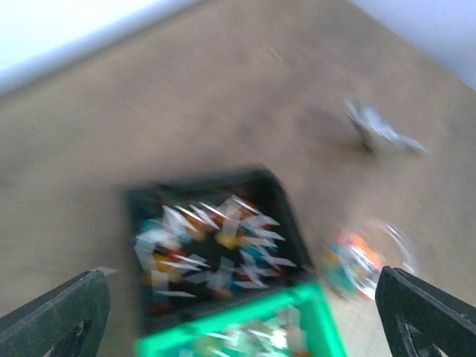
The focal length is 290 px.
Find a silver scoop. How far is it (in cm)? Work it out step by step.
Position in the image: (379, 137)
Edges: (369, 149), (388, 122)
Size in the image = √((388 − 369)² + (149 − 122)²) = 33 px
Real size ≈ 5.2 cm
Distance = focal length × real size ÷ size in the image = 290 × 5.2 ÷ 33 = 45.7 cm
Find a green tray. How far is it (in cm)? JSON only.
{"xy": [306, 297], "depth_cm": 24.6}
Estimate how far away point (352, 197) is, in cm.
40.7
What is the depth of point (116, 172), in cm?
33.5
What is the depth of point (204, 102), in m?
0.414
